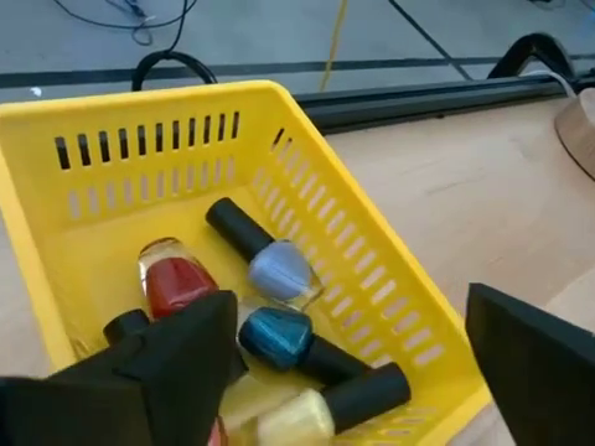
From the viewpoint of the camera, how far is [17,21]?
4.632 ft

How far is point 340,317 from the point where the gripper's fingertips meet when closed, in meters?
0.071

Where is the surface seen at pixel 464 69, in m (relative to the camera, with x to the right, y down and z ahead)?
(0.962, -0.882, 2.274)

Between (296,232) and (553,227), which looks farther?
(553,227)

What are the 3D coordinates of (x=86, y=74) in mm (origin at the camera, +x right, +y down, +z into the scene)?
(-701, -492, 1357)

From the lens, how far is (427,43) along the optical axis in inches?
92.44

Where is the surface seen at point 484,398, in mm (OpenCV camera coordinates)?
(59, 55, 123)

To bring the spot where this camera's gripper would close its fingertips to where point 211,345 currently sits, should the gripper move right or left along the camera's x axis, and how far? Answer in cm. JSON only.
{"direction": "left", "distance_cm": 3.3}

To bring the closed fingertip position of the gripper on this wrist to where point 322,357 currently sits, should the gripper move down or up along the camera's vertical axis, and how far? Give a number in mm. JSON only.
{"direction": "down", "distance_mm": 31}

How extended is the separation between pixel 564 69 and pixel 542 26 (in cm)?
364.7

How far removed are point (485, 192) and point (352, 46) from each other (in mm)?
1975

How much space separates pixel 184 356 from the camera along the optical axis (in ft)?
0.235

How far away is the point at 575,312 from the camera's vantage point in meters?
0.242

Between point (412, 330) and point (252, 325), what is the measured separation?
2.34 inches

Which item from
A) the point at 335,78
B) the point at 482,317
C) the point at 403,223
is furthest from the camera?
the point at 335,78

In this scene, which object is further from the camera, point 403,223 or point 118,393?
point 403,223

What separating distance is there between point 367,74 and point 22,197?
6.488 feet

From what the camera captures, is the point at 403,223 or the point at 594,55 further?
the point at 594,55

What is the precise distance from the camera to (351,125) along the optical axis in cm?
27.4

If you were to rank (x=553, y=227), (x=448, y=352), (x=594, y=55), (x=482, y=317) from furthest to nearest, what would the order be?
(x=594, y=55) > (x=553, y=227) > (x=448, y=352) > (x=482, y=317)

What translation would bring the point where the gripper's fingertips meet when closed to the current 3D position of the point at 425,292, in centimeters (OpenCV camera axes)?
(3.1, 0.4, 3.0)

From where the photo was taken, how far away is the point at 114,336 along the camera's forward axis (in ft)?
0.460

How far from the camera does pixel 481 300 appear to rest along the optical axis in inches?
3.73

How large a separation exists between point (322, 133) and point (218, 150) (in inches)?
3.75

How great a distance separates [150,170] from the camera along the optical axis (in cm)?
17.5

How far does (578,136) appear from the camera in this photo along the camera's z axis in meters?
0.356
